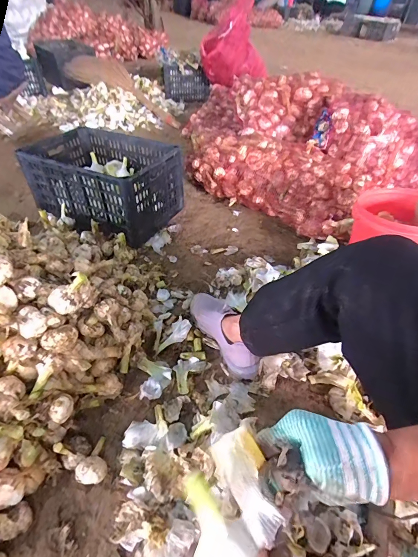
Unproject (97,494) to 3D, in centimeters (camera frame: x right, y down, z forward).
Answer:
(-18.5, 35.8, 50.4)

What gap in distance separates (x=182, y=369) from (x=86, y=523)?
0.960ft

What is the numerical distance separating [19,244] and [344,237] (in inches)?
36.13

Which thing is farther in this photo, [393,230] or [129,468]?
[393,230]

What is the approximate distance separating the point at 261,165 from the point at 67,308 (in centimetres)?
81.0

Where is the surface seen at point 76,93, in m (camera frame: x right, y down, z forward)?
(-0.759, -1.066, 1.752)

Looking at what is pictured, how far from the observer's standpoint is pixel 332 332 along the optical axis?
46.4 centimetres

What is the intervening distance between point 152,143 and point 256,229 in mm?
463

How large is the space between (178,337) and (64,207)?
61.5 cm

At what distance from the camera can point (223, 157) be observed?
3.614 feet

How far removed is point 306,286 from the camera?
1.520ft

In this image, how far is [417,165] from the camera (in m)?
1.134

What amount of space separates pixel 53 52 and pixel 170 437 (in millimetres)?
2593

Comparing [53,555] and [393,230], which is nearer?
[53,555]

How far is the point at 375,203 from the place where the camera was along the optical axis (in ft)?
2.739

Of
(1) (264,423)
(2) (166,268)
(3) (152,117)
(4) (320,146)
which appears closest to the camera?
(1) (264,423)

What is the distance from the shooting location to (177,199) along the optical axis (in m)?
1.082

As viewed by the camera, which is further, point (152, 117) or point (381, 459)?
point (152, 117)

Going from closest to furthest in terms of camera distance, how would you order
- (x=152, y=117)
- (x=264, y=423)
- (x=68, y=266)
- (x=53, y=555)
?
1. (x=53, y=555)
2. (x=264, y=423)
3. (x=68, y=266)
4. (x=152, y=117)

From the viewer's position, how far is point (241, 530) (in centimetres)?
24.5

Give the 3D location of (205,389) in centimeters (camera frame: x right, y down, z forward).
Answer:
(-0.8, 23.0, 63.3)

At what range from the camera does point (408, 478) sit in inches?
9.03

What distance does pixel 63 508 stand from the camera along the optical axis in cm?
49.2
